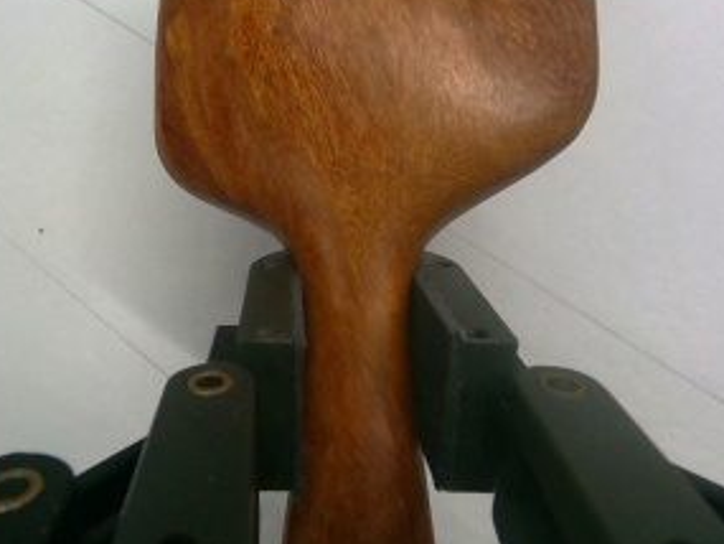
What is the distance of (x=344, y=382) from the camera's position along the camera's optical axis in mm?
86

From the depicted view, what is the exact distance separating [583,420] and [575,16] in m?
0.067

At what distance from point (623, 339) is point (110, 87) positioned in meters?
0.198

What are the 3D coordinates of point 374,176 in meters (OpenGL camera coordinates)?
(0.002, 0.015, -0.089)

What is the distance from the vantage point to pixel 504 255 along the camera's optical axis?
0.604ft

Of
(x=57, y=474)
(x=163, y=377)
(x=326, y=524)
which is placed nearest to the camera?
(x=57, y=474)

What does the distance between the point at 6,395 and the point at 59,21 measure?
15.1cm

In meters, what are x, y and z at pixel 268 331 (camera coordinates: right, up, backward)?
(-0.013, -0.008, -0.075)

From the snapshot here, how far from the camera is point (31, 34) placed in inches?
8.24

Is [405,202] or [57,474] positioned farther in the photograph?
[405,202]

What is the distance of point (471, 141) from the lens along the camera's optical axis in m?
0.092

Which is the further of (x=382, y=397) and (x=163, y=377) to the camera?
(x=163, y=377)

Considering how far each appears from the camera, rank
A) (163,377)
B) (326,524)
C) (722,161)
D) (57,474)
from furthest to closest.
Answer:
(722,161), (163,377), (326,524), (57,474)

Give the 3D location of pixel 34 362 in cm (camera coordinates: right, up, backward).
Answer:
(-10.3, -2.9, -16.3)

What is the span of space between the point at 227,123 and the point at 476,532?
0.128 meters

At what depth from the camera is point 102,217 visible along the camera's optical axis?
0.182 metres

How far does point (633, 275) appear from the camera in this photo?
184 millimetres

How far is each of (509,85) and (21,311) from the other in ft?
0.527

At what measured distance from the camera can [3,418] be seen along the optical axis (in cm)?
15.7

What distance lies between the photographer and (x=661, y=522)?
0.170ft

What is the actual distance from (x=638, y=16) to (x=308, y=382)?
0.211 meters

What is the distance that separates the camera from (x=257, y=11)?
8.6 cm
